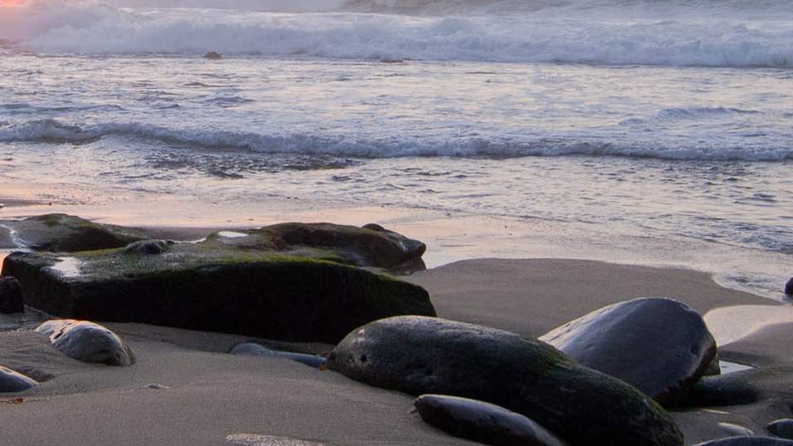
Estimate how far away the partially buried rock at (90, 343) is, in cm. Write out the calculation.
Endpoints: (37, 332), (125, 343)
True size ≈ 27.1 cm
Size in pixels = √((125 − 37)² + (343 − 332)²) = 89 px
Focal length ≈ 1210 px
Depth = focal length × true size ÷ size in pixels = 1210 × 27.1 ÷ 89 = 368.4 cm
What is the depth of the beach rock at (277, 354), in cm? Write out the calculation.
Endpoints: (232, 346), (326, 362)
True size ≈ 32.7 cm
Size in pixels = √((326 − 232)² + (362 − 346)²) = 95 px
Depth = focal length × true size ÷ size in pixels = 1210 × 32.7 ÷ 95 = 416.5 cm
